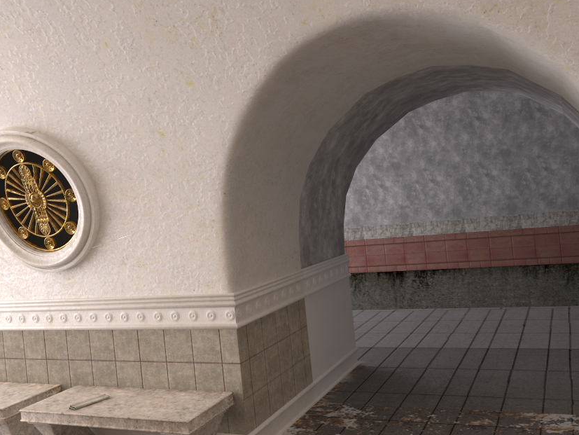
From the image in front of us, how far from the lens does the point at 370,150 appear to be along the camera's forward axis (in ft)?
39.4

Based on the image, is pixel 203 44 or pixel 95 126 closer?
pixel 203 44

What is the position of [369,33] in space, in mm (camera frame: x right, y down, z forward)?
(497, -1143, 3855)

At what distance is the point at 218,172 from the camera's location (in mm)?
4358

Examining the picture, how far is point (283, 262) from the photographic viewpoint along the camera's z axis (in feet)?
17.6

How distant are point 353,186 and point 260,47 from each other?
886 cm

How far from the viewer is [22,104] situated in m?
4.63

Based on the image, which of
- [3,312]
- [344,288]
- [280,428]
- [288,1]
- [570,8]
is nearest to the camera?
[570,8]

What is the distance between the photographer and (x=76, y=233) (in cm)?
494

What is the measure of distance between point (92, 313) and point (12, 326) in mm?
922

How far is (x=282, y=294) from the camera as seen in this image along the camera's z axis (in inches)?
208

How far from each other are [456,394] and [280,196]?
2381mm

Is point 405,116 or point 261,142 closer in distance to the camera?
point 261,142

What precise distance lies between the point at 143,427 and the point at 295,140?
2.43 m

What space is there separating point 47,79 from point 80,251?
4.58ft

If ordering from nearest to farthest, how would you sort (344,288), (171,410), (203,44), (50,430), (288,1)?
(288,1), (203,44), (171,410), (50,430), (344,288)

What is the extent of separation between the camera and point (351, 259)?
12.8m

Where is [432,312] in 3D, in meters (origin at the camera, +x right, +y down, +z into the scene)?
(2.15, 1.42, 9.43)

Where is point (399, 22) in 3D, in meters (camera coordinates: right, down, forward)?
(0.65, -1.15, 3.65)

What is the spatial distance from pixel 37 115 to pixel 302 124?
204 cm

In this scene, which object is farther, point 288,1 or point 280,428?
point 280,428

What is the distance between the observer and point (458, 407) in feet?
17.3

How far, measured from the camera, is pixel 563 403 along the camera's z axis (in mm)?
5121
